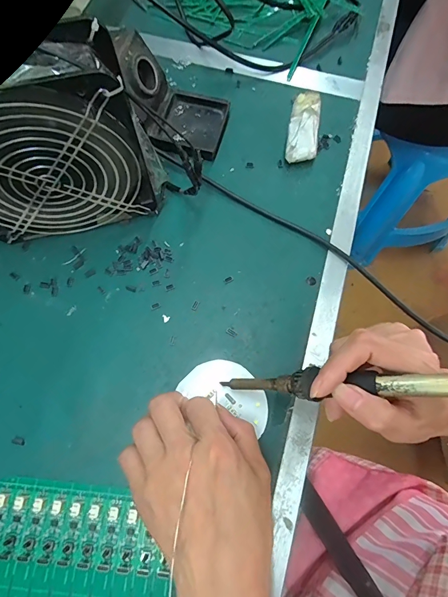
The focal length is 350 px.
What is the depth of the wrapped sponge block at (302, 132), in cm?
37.2
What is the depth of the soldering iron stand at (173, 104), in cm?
35.0
